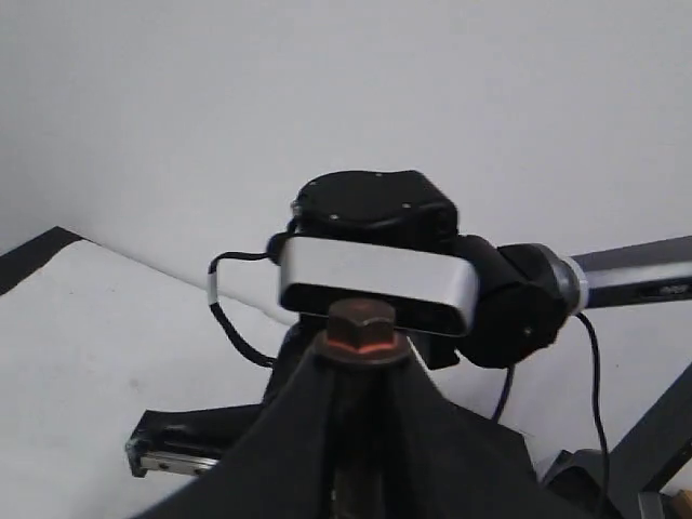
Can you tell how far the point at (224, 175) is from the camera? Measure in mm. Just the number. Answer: 705
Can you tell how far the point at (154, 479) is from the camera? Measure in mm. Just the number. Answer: 505
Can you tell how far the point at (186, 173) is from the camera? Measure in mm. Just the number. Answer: 708
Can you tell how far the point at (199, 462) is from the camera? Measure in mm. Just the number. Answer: 217
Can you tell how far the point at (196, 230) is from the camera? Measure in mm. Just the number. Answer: 746
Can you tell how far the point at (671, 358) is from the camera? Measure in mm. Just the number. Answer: 728
